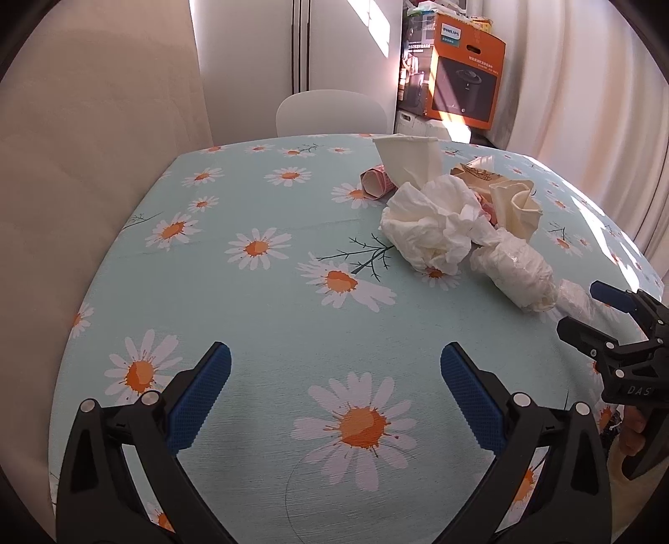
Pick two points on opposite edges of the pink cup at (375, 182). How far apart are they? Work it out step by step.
True size: about 3.4 cm
Edge pixels: (367, 169), (384, 197)
Apparent size = sqrt((384 - 367)^2 + (197 - 169)^2) = 33 px
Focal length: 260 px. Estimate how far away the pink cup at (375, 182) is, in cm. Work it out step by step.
Depth = focal length * true size / apparent size = 260 * 3.4 / 33 = 26.8 cm
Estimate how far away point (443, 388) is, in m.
0.123
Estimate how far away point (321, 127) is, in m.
0.776
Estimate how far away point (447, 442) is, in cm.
10.0
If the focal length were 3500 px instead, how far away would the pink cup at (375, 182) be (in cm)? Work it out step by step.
Depth = focal length * true size / apparent size = 3500 * 3.4 / 33 = 360.6 cm
